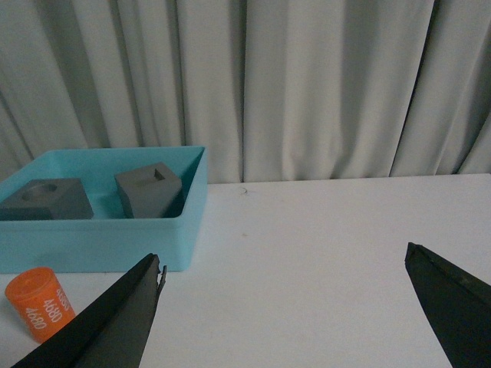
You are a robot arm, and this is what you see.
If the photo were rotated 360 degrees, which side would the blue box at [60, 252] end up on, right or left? Left
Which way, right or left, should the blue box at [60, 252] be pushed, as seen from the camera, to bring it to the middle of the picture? Right
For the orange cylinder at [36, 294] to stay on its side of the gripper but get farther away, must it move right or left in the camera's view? Left
